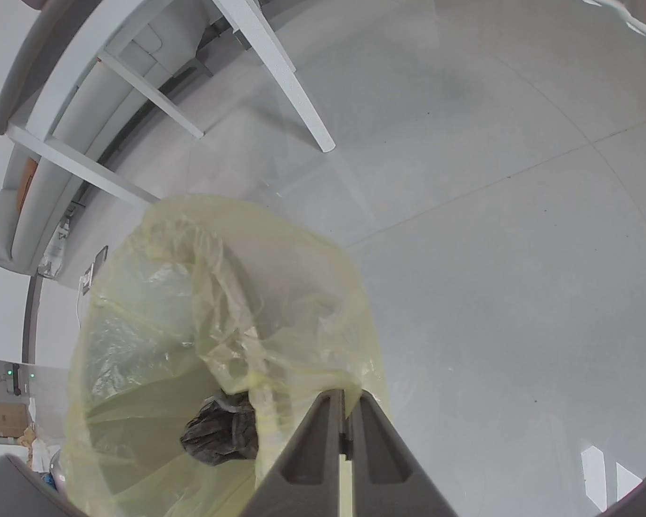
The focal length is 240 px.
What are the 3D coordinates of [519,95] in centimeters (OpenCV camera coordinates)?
(33.2, -28.5, 29.5)

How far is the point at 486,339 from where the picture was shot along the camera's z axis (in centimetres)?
23.4

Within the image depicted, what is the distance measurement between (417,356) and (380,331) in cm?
5.4

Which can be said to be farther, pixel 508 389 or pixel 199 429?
pixel 508 389

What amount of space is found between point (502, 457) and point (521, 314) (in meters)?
0.17

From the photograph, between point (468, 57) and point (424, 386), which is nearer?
point (424, 386)

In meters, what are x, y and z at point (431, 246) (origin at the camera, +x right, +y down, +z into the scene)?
(0.138, -0.016, 0.295)

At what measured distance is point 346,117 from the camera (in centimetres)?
43.7

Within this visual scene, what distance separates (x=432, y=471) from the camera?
0.21m

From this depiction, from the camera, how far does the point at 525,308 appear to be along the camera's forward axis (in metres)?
0.22

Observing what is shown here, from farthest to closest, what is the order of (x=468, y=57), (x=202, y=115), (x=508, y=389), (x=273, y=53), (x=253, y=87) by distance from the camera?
(x=202, y=115) > (x=253, y=87) > (x=468, y=57) > (x=273, y=53) > (x=508, y=389)

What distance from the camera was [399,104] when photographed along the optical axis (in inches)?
15.43

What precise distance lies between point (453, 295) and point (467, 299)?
0.02m

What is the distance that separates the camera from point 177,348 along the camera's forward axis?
0.20 m

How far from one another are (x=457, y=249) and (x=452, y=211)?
53 mm

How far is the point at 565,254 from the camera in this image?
0.21 metres

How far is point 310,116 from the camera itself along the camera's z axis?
35.5cm

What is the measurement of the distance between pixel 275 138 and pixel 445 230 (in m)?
0.41

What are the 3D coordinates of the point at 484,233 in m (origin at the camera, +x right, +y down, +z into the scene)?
(0.201, -0.032, 0.269)

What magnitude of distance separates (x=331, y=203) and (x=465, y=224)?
201 mm

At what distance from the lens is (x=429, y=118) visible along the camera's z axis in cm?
35.6

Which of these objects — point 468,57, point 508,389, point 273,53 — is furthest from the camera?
point 468,57

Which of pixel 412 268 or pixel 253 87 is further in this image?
pixel 253 87
